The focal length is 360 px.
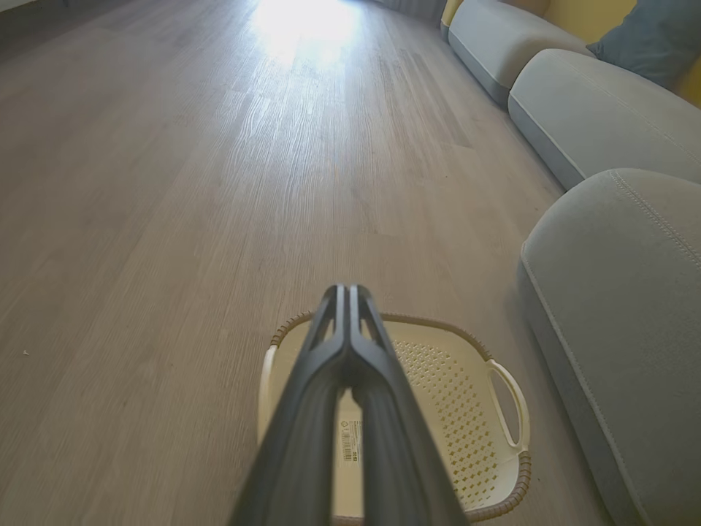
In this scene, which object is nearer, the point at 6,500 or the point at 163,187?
the point at 6,500

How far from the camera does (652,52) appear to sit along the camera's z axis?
4.470 ft

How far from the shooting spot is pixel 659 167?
34.38 inches

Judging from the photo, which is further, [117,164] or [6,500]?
[117,164]

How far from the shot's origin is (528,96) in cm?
144.6

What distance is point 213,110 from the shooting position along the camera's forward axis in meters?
1.048

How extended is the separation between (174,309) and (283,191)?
389 millimetres

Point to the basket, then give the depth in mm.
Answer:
[463,409], 507 mm

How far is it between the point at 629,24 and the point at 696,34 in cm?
29.0

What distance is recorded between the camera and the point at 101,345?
0.522m

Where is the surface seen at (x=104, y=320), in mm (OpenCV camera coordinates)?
(-376, 88, 550)

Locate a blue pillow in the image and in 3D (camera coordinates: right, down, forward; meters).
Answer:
[659,33], at (1.255, -0.932, 1.343)

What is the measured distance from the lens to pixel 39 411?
0.449 metres

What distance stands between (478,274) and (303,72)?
3.641 feet

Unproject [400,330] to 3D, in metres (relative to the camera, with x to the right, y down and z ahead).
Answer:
(0.068, 0.093, 0.495)

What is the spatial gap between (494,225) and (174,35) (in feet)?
4.642

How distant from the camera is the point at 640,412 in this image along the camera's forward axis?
436 millimetres

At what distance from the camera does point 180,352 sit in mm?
541

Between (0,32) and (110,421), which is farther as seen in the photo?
(0,32)
